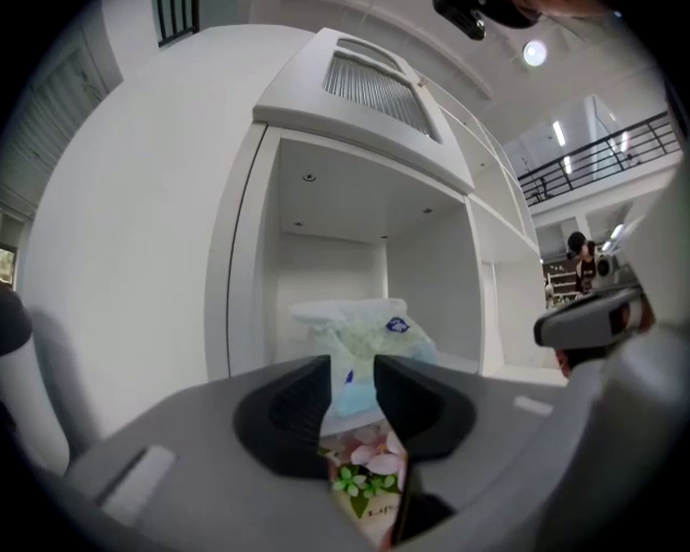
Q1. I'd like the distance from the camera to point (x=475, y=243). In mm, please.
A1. 193

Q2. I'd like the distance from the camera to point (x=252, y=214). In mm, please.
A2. 100

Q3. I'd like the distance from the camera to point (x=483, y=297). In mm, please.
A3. 184

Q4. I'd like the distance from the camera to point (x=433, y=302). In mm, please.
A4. 262

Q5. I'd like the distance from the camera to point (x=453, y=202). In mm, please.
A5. 206

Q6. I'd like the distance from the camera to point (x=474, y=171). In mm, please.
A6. 471

